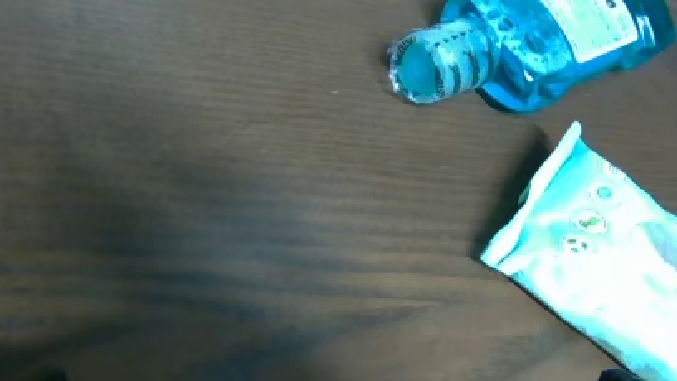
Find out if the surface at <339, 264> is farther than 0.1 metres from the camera yes
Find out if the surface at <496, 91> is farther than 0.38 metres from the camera no
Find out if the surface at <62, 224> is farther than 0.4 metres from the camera no
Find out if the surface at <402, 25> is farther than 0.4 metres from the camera no
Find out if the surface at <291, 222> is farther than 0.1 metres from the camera yes
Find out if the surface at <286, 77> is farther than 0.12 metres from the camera yes
